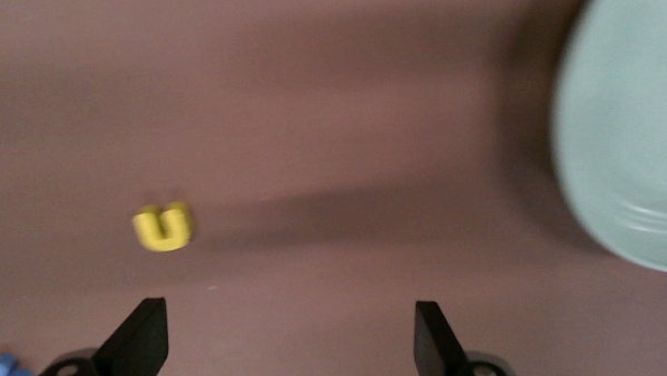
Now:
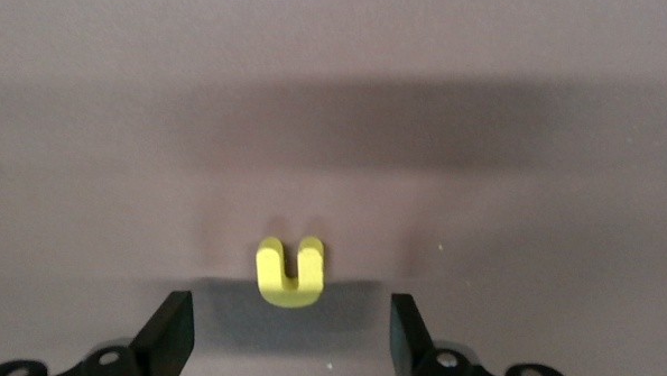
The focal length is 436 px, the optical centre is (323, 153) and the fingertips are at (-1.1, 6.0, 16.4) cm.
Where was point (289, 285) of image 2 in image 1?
[163, 236]
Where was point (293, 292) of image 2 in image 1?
[166, 241]
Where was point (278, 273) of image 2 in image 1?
[153, 229]
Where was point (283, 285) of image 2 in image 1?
[158, 237]
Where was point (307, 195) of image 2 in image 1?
[166, 174]
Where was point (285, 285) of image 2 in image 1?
[160, 237]
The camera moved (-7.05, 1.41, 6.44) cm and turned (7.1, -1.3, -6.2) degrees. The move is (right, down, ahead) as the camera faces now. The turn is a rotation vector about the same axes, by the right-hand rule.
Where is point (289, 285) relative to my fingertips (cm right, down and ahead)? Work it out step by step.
Match in image 1: (163, 236)
Lens distortion: small
Without the rotation = (163, 236) rotated by (-7.1, 1.3, 6.2) degrees = (158, 275)
Shift in x = 158 - 289 = -131 px
Pixels from centre = 158 - 323 = -165 px
Depth = (focal length × move right - pixels from centre × move ahead) / shift = (436 × (-7.05) - (-165) × 6.44) / (-131) = (-3073.8 - (-1062.6)) / (-131) = -2011.2 / (-131) = 15.4 cm
Right of the camera = (x - centre x) × depth / focal length = (289 - 323) × 15.4 / 436 = -1.2 cm
Down from the camera = (y - centre y) × depth / focal length = (285 - 153) × 15.4 / 436 = 4.7 cm
From the fingertips = (right, down, depth) - fingertips = (-1.2, 4.7, 15.4) - (-1.1, 6.0, 16.4) = (-0.1, -1.3, -1.0) cm
Between the fingers? maybe
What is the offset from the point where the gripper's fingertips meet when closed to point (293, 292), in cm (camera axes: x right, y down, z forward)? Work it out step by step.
Match in image 1: (166, 241)
Lens distortion: small
Without the rotation = (166, 241) rotated by (-7.1, 1.3, 6.2) degrees = (161, 280)
Shift in x = 161 - 293 = -132 px
Pixels from centre = 161 - 323 = -162 px
Depth = (focal length × move right - pixels from centre × move ahead) / shift = (436 × (-7.05) - (-162) × 6.44) / (-132) = (-3073.8 - (-1043.28)) / (-132) = -2030.52 / (-132) = 15.4 cm
Right of the camera = (x - centre x) × depth / focal length = (293 - 323) × 15.4 / 436 = -1.1 cm
Down from the camera = (y - centre y) × depth / focal length = (292 - 153) × 15.4 / 436 = 4.9 cm
From the fingertips = (right, down, depth) - fingertips = (-1.1, 4.9, 15.4) - (-1.1, 6.0, 16.4) = (0.0, -1.1, -1.0) cm
Between the fingers? maybe
